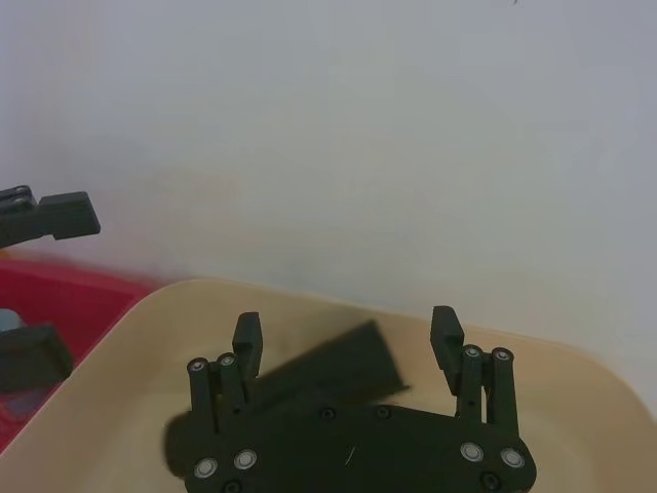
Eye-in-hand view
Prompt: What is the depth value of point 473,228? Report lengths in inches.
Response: 9.1 in

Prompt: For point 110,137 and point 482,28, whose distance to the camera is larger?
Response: point 110,137

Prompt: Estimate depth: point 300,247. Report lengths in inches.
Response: 11.5 in

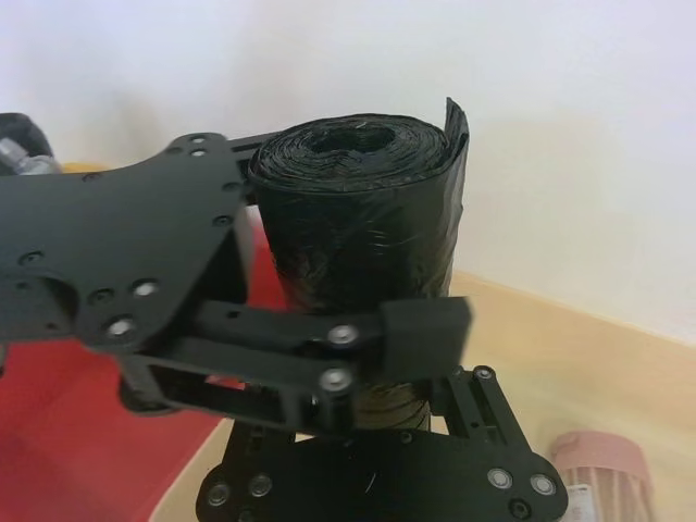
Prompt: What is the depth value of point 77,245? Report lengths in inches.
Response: 3.8 in

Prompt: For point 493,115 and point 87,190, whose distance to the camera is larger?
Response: point 493,115

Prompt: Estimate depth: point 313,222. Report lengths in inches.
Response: 4.1 in

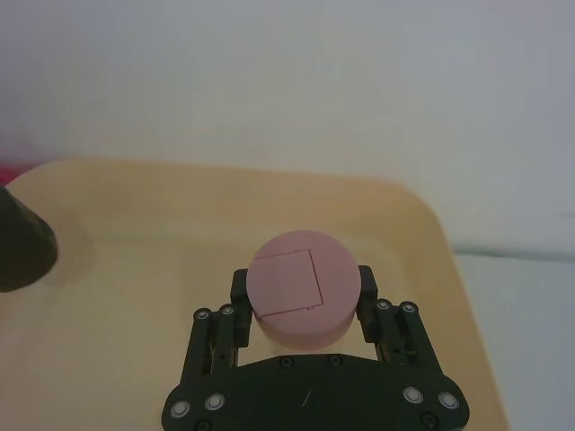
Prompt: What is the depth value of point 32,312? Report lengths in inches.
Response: 11.3 in

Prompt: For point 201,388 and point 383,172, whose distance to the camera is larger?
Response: point 383,172

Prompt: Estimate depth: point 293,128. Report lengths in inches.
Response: 11.2 in

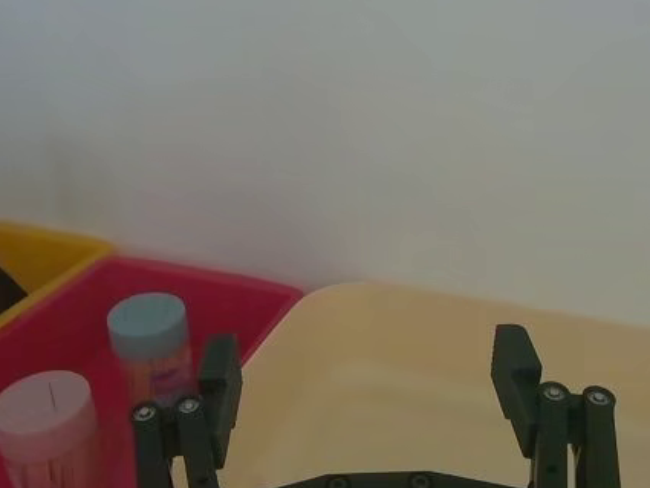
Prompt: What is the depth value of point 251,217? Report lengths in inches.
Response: 18.4 in

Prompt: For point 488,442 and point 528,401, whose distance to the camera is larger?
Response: point 488,442

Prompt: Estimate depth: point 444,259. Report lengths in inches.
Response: 16.6 in

